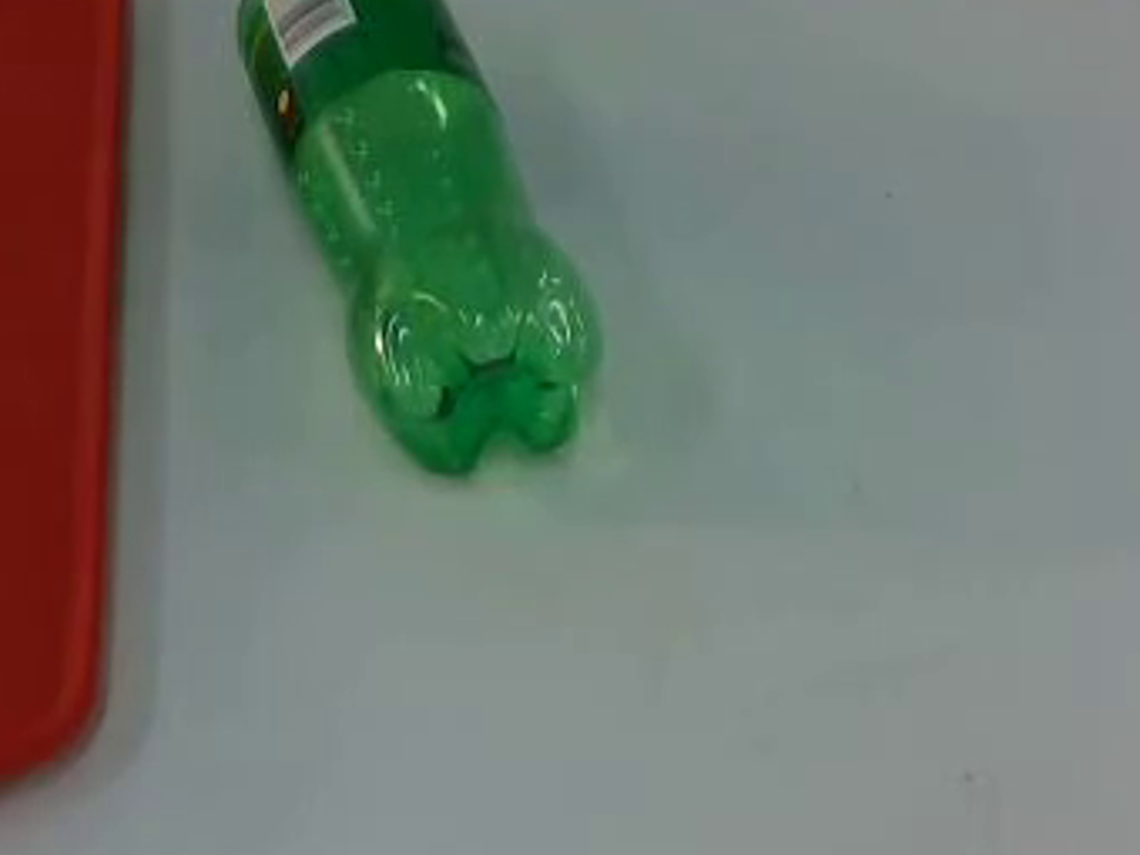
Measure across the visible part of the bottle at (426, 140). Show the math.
True size ≈ 5.6 cm
Edge pixels: (303, 200), (497, 107)
Size in the image = √((497 - 303)² + (200 - 107)²) = 215 px
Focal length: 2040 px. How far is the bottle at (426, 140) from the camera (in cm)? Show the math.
Distance = focal length · true size / size in the image = 2040 · 5.6 / 215 = 53.1 cm
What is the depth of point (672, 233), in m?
0.574
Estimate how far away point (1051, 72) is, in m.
0.610
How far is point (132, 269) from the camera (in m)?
0.577
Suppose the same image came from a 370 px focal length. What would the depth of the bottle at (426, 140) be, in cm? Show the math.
Distance = focal length · true size / size in the image = 370 · 5.6 / 215 = 9.6 cm
